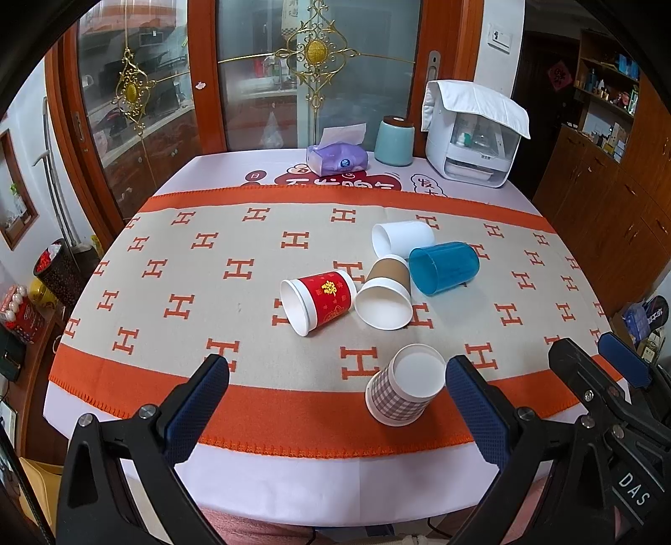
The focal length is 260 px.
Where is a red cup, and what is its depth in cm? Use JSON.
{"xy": [315, 299], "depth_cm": 28.6}
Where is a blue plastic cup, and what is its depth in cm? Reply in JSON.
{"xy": [439, 267], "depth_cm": 33.3}
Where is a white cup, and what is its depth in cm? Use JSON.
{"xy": [399, 237], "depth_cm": 37.5}
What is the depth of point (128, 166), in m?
1.039
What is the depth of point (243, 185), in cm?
57.0
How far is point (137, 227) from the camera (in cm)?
46.0
